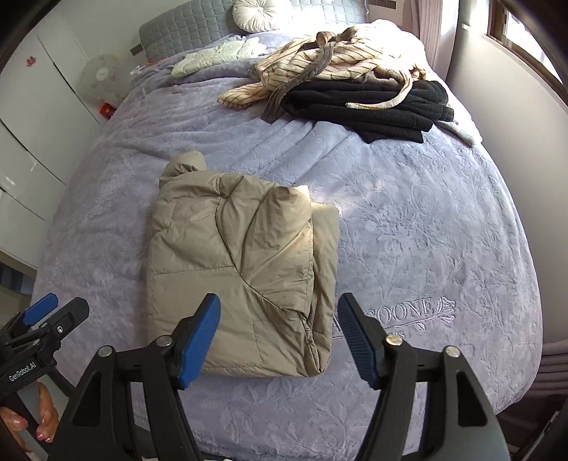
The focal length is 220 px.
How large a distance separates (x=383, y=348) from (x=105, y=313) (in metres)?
0.50

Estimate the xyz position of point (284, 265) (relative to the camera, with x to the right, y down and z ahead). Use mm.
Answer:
(5, 28, 255)

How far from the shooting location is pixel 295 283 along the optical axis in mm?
251

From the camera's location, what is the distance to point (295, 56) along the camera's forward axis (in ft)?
1.19

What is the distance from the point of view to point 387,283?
0.30 meters

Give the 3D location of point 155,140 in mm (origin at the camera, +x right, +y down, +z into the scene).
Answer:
(-402, -326, 567)

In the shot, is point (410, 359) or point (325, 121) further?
point (325, 121)

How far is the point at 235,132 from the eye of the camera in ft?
1.60

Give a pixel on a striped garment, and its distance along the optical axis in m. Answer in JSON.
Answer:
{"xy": [320, 67], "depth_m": 0.342}

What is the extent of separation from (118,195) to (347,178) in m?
0.60

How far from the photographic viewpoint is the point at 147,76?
862 mm

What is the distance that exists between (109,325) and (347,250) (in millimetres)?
484

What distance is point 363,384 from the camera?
240 millimetres

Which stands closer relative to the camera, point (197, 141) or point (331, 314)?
point (331, 314)

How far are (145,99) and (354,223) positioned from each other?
1.27 m

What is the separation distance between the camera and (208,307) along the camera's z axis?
10.2 centimetres

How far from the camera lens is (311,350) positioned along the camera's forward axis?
23.4cm

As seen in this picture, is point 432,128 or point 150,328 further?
point 432,128
